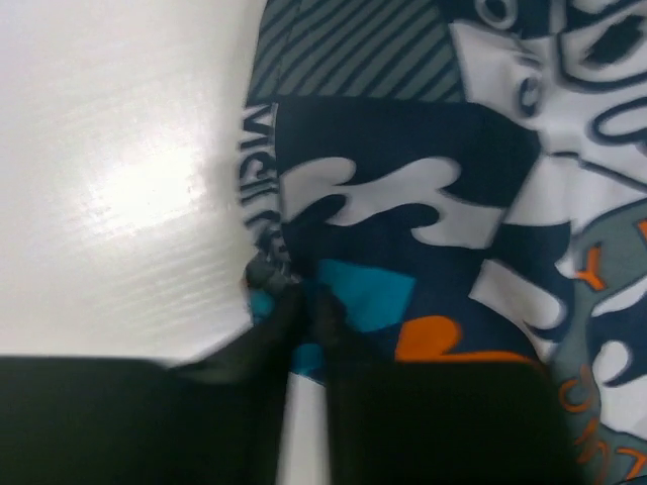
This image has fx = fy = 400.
In this image, the depth of the spot at pixel column 324, row 41 is roughly 12 centimeters.
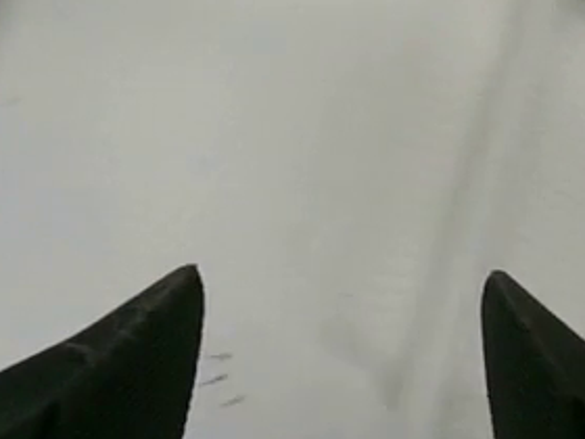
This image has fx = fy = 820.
In this image, the depth of the spot at pixel column 63, row 224 is roughly 40 centimeters.
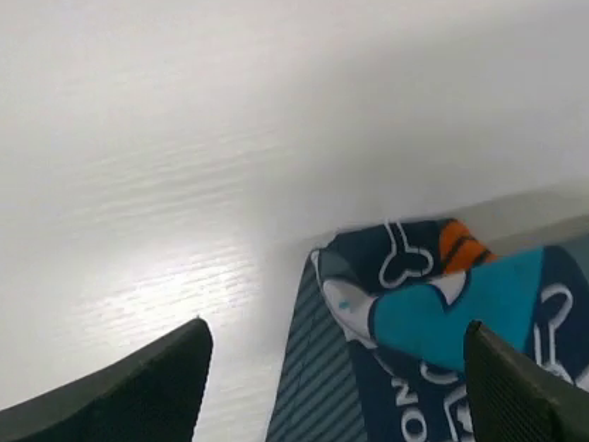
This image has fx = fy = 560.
In this image, the depth of the spot at pixel column 209, row 284 is roughly 25 centimeters.
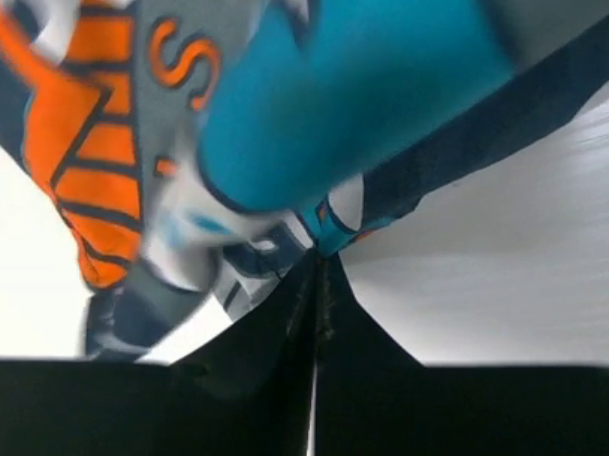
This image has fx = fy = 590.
In this image, the depth of the spot at pixel column 552, row 190 is roughly 12 centimeters.
